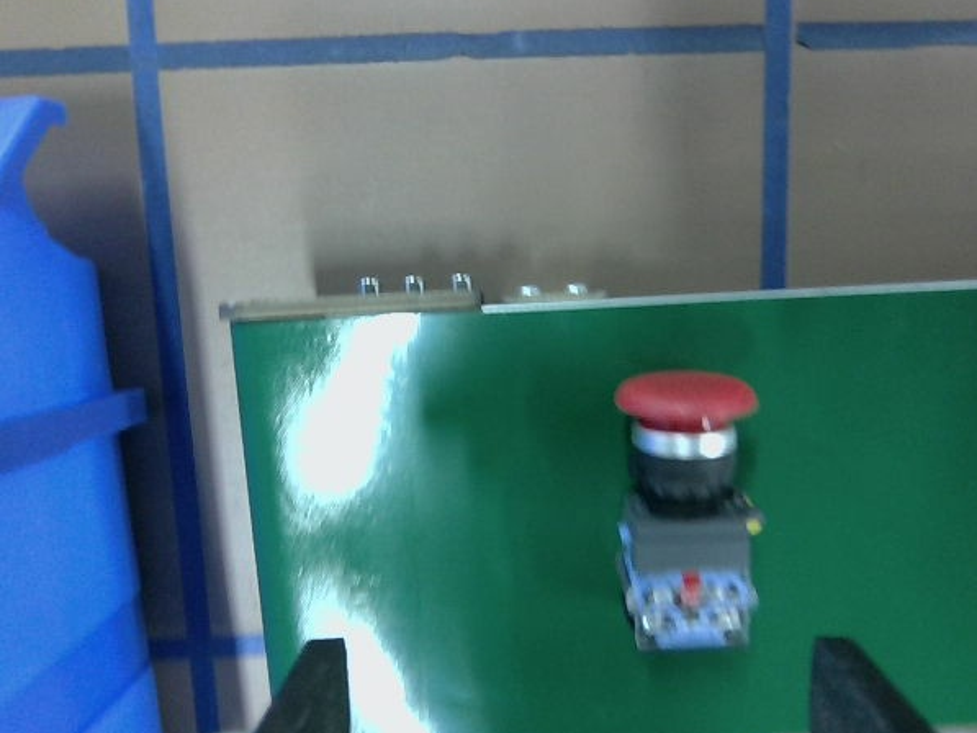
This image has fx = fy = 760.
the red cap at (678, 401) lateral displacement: 1.2 inches right
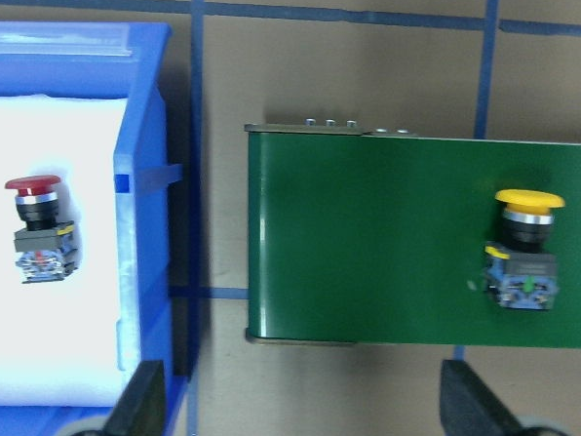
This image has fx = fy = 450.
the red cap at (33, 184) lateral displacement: 7.3 inches left
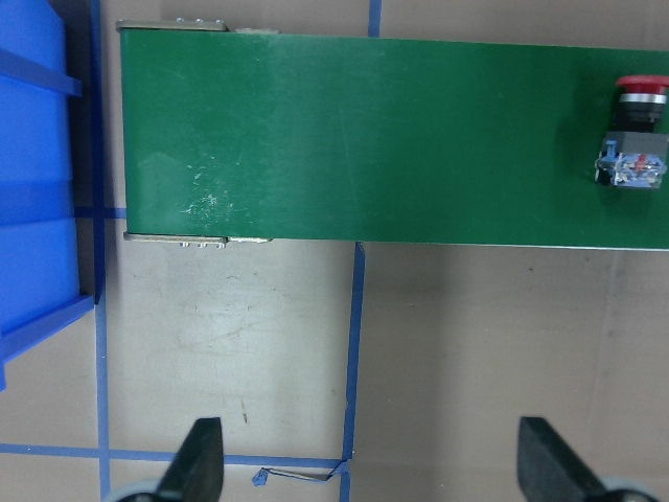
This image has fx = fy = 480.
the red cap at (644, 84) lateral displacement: 8.2 inches right
